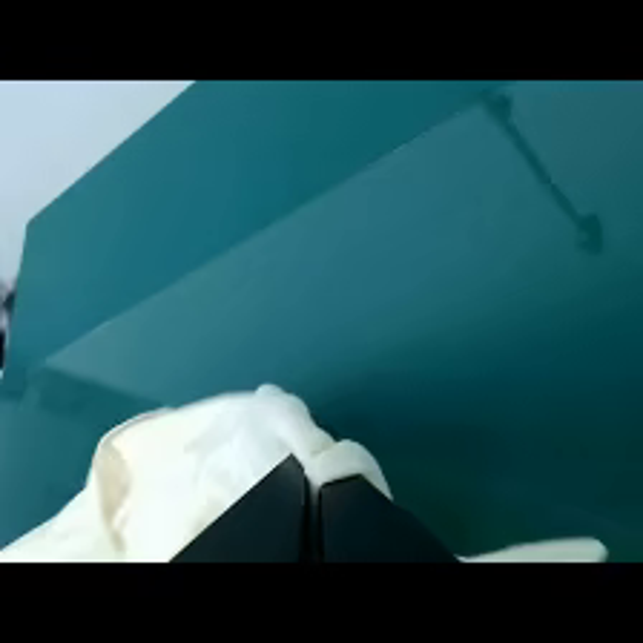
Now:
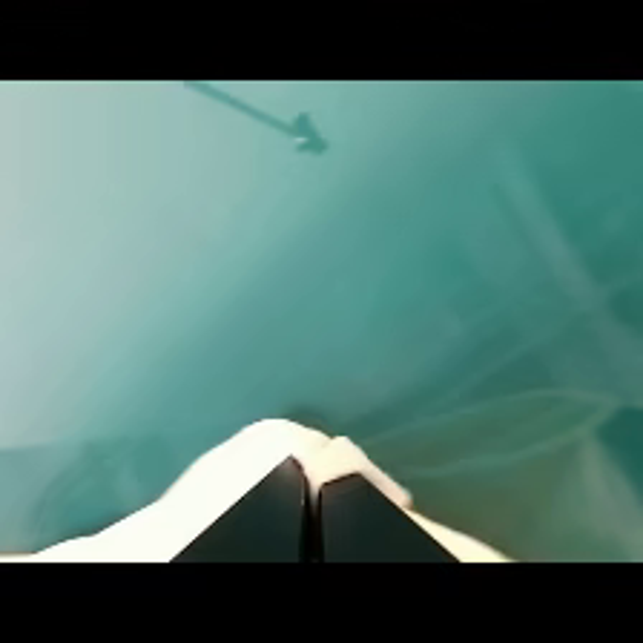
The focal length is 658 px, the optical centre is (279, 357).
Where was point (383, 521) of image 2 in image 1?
on the gripper
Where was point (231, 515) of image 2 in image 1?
on the gripper
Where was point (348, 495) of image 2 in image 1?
on the gripper
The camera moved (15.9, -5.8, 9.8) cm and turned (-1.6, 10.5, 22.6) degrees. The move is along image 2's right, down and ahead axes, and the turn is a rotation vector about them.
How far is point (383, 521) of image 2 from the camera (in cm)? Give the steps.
Match in image 1: it moves with the camera, so can't triangulate
Estimated depth ≈ 11.8 cm
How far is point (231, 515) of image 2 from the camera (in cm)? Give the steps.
Match in image 1: it moves with the camera, so can't triangulate
Estimated depth ≈ 12.2 cm
